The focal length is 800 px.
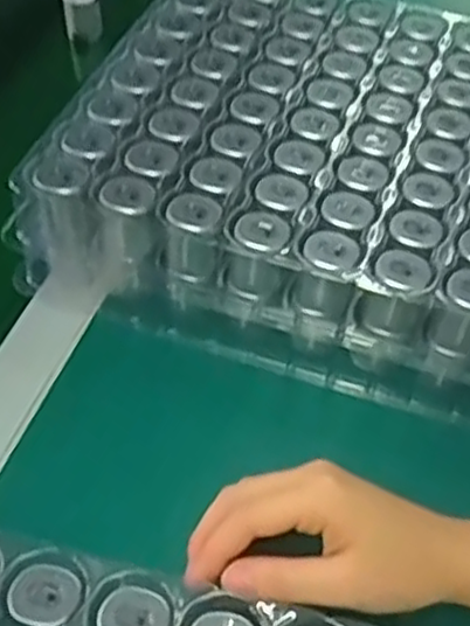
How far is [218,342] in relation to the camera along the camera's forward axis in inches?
19.21

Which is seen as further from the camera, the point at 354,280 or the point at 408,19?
the point at 408,19

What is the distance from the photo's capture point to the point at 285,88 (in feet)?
1.792

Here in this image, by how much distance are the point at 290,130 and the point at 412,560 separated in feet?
0.942

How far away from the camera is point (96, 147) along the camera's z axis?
0.497m

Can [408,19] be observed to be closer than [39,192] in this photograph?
No

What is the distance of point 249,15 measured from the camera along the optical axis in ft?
2.006

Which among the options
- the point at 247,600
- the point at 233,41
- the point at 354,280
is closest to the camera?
the point at 247,600

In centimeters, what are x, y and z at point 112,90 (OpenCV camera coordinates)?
(-7.7, -14.0, 53.9)

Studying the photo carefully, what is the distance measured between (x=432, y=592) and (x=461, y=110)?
33.2 centimetres

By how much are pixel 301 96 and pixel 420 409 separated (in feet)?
0.727

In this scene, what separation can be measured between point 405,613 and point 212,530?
0.094 m

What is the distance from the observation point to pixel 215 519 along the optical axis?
0.359m

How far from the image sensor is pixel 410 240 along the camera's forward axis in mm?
450

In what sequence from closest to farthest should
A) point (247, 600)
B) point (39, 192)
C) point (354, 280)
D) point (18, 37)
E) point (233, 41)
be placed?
point (247, 600) → point (354, 280) → point (39, 192) → point (233, 41) → point (18, 37)

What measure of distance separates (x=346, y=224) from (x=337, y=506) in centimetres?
17.8

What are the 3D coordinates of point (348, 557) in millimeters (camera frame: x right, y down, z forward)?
(50, 107, 337)

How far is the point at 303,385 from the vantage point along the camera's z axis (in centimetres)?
47.7

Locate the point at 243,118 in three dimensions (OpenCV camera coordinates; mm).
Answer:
(6, -121, 522)

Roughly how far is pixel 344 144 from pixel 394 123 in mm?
45

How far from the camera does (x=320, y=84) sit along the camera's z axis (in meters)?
0.553

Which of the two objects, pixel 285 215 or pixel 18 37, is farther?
pixel 18 37

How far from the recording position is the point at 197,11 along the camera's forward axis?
620mm
